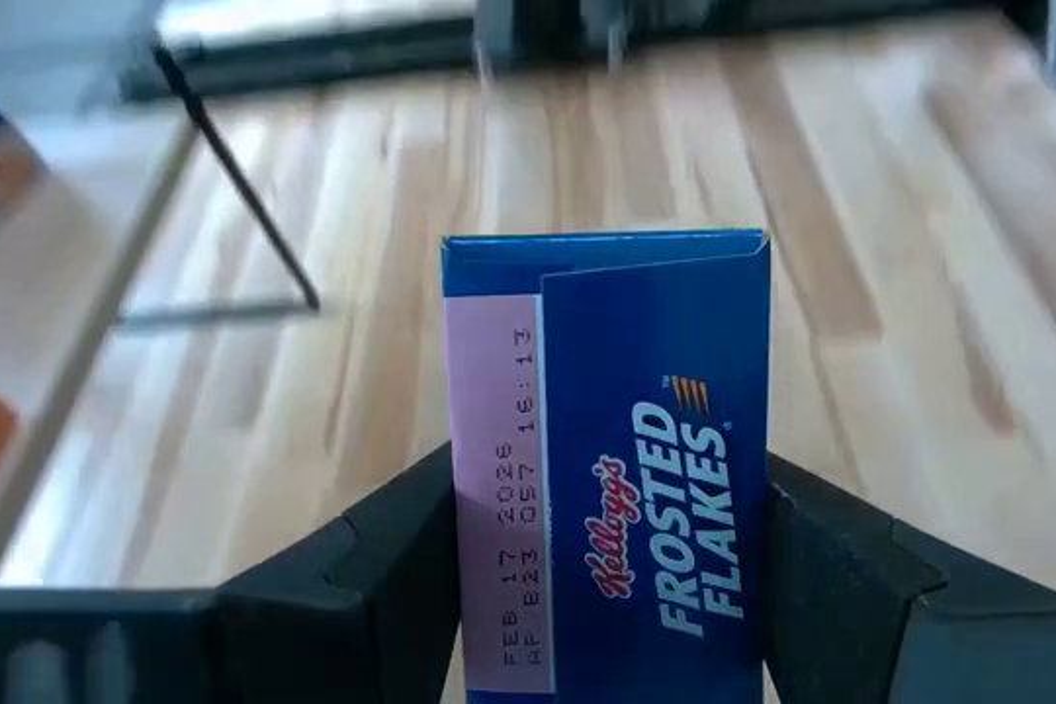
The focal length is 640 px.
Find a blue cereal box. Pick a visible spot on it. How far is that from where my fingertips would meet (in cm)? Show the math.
Where the fingertips would meet: at (606, 468), depth ≈ 11.0 cm
Blue cereal box: at (607, 325), depth ≈ 7.9 cm
Forward = object depth − fingertip depth = 7.9 − 11.0 = -3.1 cm
Right of the fingertips ≈ -0.3 cm
Down from the fingertips ≈ -2.3 cm
Distance = √(forward² + right² + down²) = √((-3.1)² + (-0.3)² + (-2.3)²) = 3.9 cm
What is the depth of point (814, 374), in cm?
34.0
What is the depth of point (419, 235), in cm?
43.4
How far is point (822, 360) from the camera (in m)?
0.34
